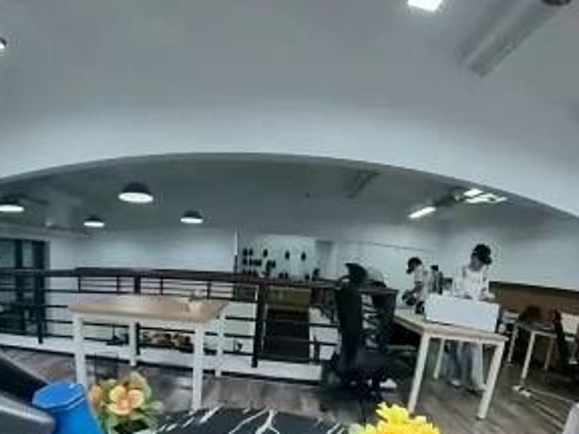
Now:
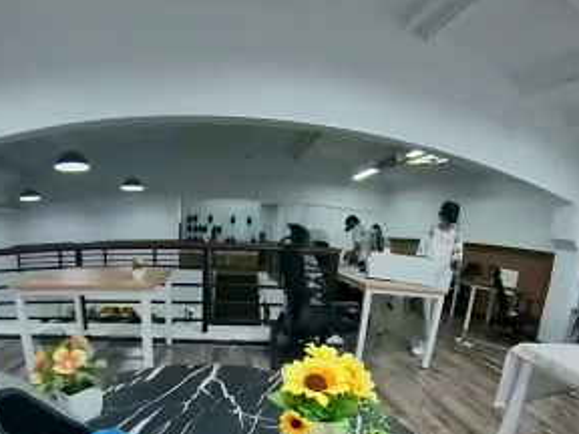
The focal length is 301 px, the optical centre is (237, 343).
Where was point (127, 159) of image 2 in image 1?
[189, 193]
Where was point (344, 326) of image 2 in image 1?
[399, 371]
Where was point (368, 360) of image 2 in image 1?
[424, 410]
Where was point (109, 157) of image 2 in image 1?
[172, 190]
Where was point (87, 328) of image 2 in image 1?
[139, 353]
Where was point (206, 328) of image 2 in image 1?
[255, 363]
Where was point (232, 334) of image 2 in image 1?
[281, 371]
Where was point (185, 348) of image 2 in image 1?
[234, 382]
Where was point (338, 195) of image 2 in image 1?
[395, 234]
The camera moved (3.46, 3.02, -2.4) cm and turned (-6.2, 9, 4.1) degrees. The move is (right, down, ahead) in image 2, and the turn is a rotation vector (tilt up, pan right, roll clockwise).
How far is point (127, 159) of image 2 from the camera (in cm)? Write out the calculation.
Match in image 1: (189, 193)
Lens distortion: too large to triangulate
Depth by eye ≈ 423.8 cm
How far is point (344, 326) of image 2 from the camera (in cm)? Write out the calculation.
Match in image 1: (399, 371)
Lens distortion: too large to triangulate
Depth by eye ≈ 242.1 cm
